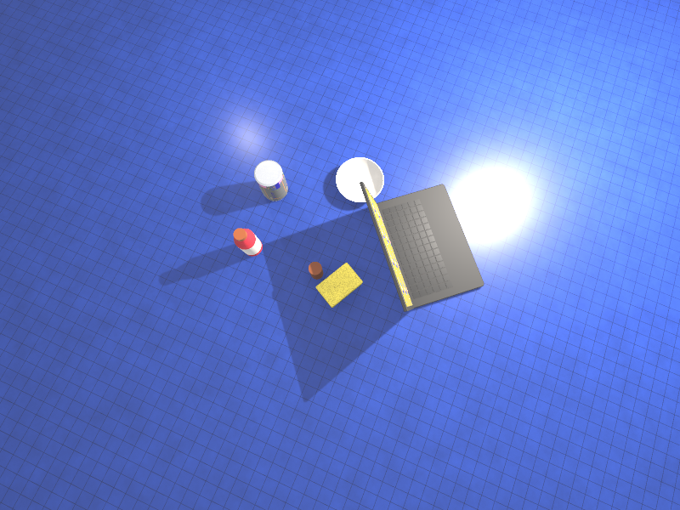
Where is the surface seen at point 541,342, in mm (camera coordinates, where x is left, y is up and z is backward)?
(-532, -230, -902)

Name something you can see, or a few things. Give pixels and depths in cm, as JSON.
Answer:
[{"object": "laptop", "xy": [424, 246], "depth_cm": 94.3}, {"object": "bottle", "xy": [247, 241], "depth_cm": 84.6}, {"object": "sponge", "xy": [339, 285], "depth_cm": 89.3}, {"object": "bowl", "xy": [359, 173], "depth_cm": 99.9}]

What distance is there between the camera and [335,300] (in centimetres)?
88.5

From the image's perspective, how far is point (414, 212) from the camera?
3.166 ft

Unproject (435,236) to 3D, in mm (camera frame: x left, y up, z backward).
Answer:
(-266, 51, -950)

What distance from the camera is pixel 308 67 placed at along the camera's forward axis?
1.080m

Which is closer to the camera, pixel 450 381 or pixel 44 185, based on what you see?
pixel 450 381

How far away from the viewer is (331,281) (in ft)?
2.936

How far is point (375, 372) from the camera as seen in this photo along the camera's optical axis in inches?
34.79

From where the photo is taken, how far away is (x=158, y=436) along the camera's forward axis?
0.849 metres

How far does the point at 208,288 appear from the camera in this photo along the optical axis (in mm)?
928

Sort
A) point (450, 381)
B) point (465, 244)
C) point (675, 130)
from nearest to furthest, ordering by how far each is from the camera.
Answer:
point (450, 381) → point (465, 244) → point (675, 130)

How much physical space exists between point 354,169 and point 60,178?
2.806ft

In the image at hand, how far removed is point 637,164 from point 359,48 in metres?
0.918

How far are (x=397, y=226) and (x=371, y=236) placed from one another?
0.076m

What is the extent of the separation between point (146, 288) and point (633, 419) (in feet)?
4.299

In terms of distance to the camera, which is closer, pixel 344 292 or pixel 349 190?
pixel 344 292

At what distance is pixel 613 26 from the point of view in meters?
1.119
